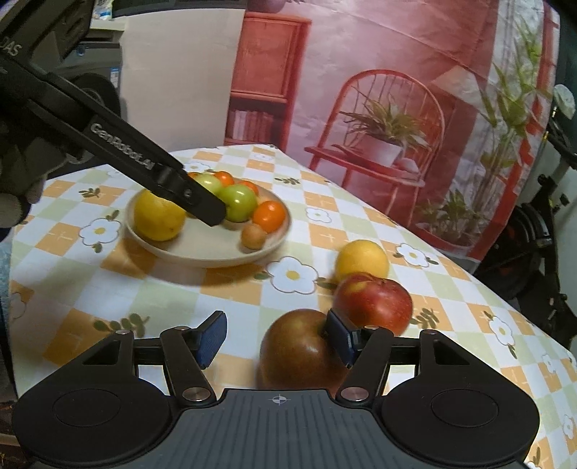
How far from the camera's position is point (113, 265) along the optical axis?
0.233 m

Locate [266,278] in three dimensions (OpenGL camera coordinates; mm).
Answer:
(-10, -26, -266)

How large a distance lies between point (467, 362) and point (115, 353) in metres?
0.113

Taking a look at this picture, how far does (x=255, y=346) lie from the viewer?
20.1 centimetres

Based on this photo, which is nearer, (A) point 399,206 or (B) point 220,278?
(B) point 220,278

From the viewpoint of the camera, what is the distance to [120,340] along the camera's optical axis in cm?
7.7

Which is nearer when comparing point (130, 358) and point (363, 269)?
point (130, 358)

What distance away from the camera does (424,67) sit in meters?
0.616

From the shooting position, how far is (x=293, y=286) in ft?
0.864

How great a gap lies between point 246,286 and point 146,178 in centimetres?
16.0

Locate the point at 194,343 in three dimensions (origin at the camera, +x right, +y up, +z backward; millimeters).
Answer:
(-32, -35, -96)

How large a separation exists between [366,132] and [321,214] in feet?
1.837

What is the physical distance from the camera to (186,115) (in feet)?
3.512

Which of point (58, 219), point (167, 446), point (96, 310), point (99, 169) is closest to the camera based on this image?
point (167, 446)

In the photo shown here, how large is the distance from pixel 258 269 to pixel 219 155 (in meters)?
0.348

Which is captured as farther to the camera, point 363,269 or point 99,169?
point 99,169

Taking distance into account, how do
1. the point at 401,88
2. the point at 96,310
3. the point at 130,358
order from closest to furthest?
the point at 130,358 → the point at 96,310 → the point at 401,88

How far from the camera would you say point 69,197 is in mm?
312

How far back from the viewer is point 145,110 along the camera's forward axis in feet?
3.457

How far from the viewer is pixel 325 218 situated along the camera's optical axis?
0.391 m

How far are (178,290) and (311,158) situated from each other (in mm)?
754

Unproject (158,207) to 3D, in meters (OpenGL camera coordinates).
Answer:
(-0.114, 0.043, -0.241)

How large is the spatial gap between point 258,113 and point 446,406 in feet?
2.882
